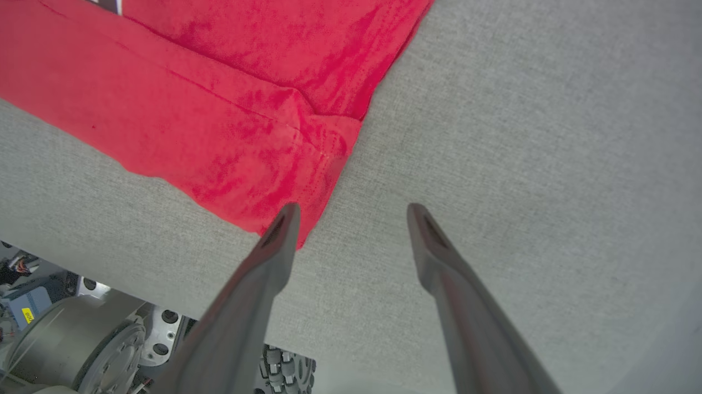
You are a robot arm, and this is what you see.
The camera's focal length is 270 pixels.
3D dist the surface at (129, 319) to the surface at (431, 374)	0.413 metres
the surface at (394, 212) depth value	0.170 metres
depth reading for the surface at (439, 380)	0.213 metres
